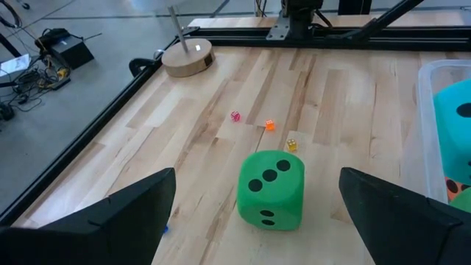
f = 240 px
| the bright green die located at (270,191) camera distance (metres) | 0.273 |
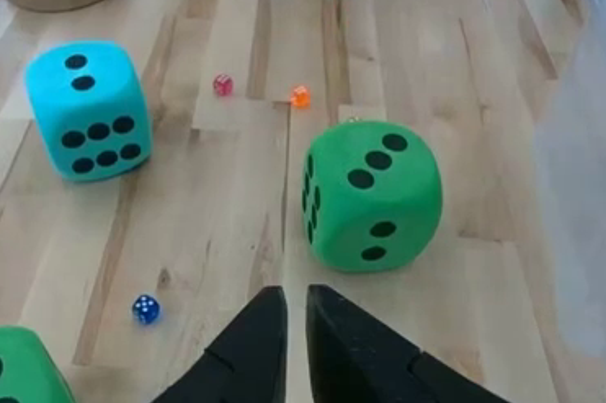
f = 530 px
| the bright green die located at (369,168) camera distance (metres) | 0.336 |
